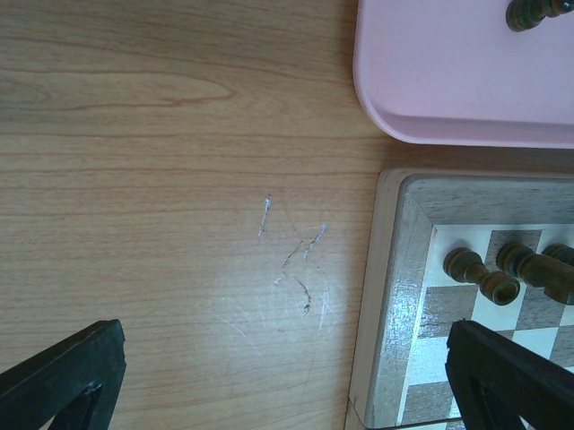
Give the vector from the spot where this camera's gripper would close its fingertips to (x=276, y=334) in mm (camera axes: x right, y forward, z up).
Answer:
(-5, 99, -31)

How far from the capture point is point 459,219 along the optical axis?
6.56 inches

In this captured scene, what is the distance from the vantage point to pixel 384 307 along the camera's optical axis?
17.5 centimetres

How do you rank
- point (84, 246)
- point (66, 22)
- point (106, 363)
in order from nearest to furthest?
point (106, 363)
point (66, 22)
point (84, 246)

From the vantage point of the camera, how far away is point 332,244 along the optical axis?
18.5cm

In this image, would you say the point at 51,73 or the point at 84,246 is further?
the point at 84,246

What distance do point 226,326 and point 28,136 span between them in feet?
0.412

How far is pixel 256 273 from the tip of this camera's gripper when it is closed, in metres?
0.087

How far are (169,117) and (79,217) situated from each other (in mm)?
60

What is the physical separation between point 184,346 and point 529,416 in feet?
0.521

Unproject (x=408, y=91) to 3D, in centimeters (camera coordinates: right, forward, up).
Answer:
(6.0, 16.6, 6.0)

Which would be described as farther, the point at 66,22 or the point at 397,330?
the point at 397,330

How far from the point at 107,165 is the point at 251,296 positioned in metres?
0.094

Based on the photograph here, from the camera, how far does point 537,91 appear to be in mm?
180

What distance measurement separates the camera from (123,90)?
144mm

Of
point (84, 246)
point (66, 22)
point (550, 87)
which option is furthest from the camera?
point (550, 87)

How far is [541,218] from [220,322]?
17.4 centimetres

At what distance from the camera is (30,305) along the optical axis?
0.162 m

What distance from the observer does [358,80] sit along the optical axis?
152mm

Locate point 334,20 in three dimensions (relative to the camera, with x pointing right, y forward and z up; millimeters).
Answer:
(23, 153, 87)

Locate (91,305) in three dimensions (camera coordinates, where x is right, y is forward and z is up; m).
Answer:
(-0.093, 0.168, -0.043)

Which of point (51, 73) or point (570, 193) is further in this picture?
point (570, 193)

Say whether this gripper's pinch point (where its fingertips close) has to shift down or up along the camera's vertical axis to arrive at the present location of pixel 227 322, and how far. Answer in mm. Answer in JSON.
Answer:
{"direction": "down", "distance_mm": 22}

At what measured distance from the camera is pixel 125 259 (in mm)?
165

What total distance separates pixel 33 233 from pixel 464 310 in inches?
8.34

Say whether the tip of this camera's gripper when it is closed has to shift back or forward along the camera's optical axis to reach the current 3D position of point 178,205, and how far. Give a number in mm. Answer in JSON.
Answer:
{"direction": "forward", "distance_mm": 68}

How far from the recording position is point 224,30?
146 mm
